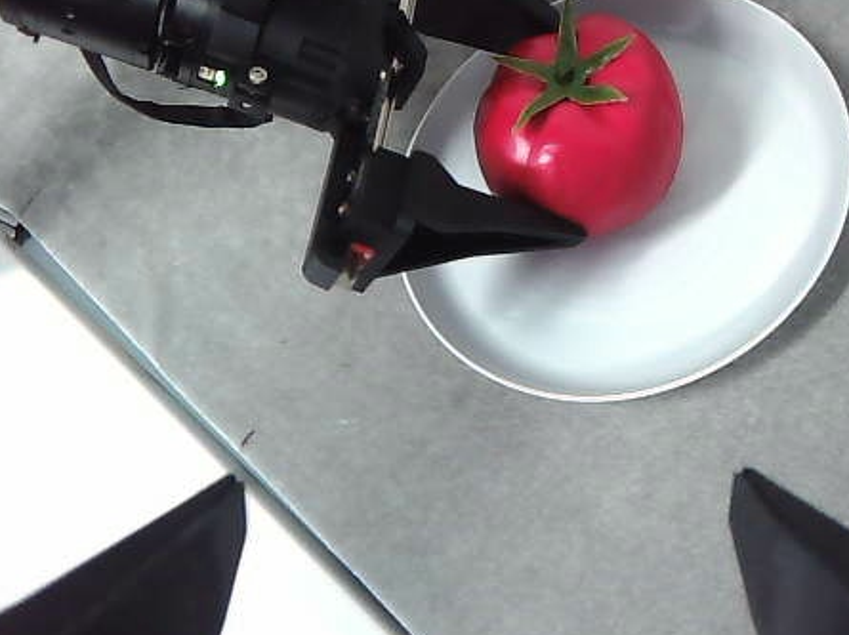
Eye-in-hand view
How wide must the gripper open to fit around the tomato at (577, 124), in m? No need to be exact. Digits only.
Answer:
0.07
